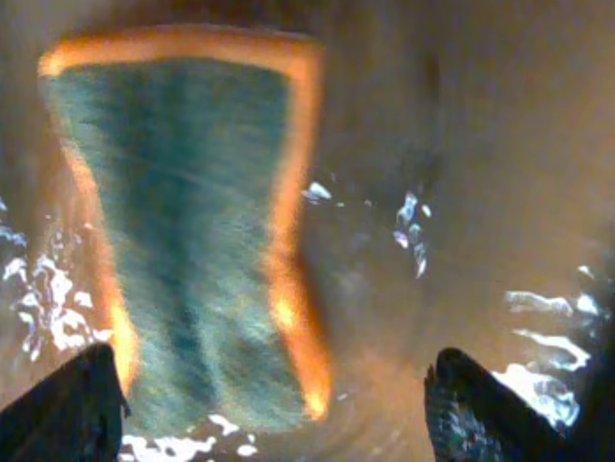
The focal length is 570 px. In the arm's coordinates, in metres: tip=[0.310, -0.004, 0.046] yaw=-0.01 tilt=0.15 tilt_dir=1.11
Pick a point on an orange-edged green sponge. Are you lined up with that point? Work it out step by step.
Orange-edged green sponge: pixel (191, 216)
Where the gripper would land: (259, 284)
Error right in the image ~ -0.014 m
Error up in the image ~ 0.017 m
Image right, in the arm's axes = (cos(yaw), sin(yaw)) = (cos(-0.01), sin(-0.01)) = (1.000, -0.010)
Image up, in the arm's axes = (-sin(yaw), cos(yaw)) = (0.010, 1.000)
Move = error right * image right + error up * image up = -0.014 * (1.000, -0.010) + 0.017 * (0.010, 1.000) = (-0.014, 0.017) m
Goal = tip + move = (0.310, -0.004) + (-0.014, 0.017) = (0.296, 0.013) m
Length of the move = sqrt((-0.014)**2 + 0.017**2) = 0.022 m
Lined up (within 0.02 m)? 0.022 >= 0.02, so no
